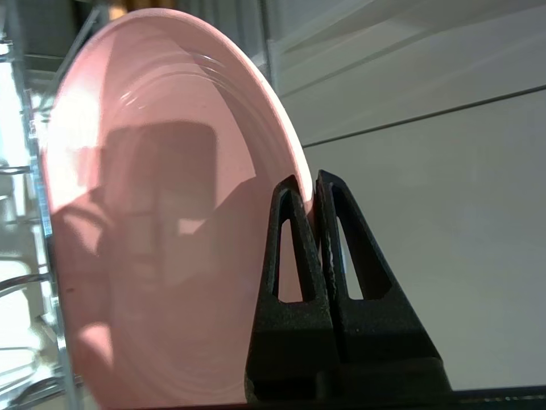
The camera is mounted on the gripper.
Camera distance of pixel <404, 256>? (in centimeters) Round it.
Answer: Maybe 38 centimeters.
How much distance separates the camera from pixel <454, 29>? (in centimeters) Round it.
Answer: About 32 centimeters from the camera.
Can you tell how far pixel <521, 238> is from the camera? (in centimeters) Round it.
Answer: Maybe 29 centimeters.
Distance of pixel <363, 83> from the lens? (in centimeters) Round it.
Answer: It's about 40 centimeters away.
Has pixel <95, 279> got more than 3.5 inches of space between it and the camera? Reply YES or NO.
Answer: YES
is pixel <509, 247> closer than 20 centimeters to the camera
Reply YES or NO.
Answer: NO
